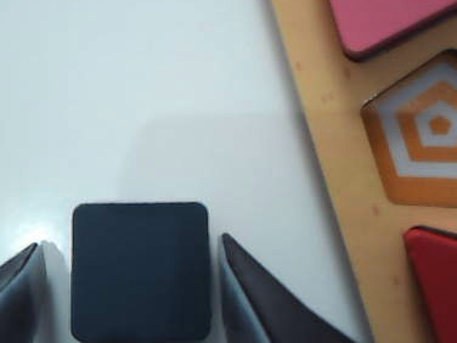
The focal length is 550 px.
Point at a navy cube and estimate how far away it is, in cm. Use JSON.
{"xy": [140, 254], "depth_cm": 12.6}
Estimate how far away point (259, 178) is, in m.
0.14
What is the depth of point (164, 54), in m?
0.14
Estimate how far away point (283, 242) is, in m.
0.13
